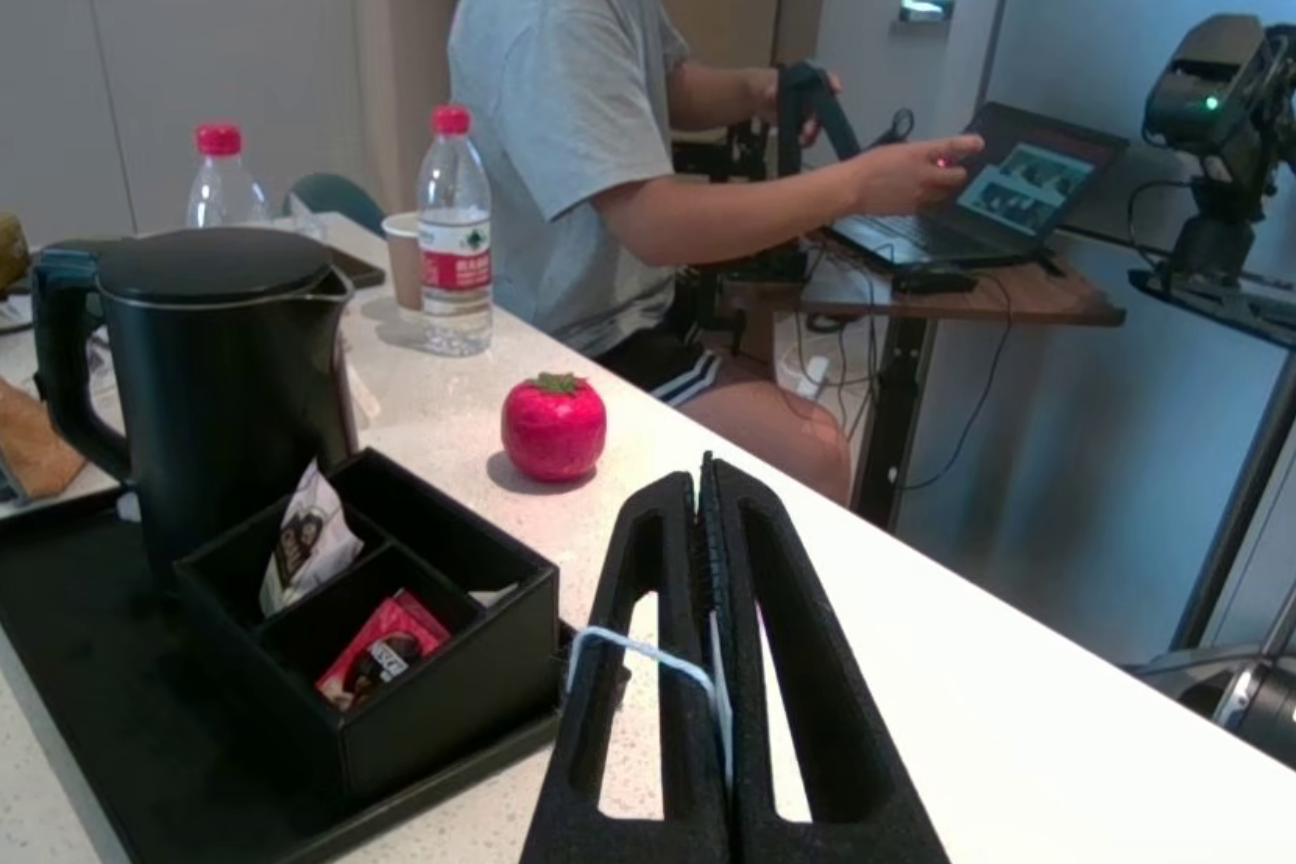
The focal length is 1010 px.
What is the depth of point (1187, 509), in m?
1.535
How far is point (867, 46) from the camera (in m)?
3.395
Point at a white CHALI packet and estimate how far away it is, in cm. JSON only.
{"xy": [311, 545], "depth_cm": 50.3}
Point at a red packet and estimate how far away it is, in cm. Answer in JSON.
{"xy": [381, 644], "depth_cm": 47.9}
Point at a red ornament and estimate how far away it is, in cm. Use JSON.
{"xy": [554, 428], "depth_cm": 69.4}
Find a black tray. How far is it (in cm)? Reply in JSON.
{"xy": [83, 662], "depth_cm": 53.5}
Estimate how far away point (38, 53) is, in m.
1.864
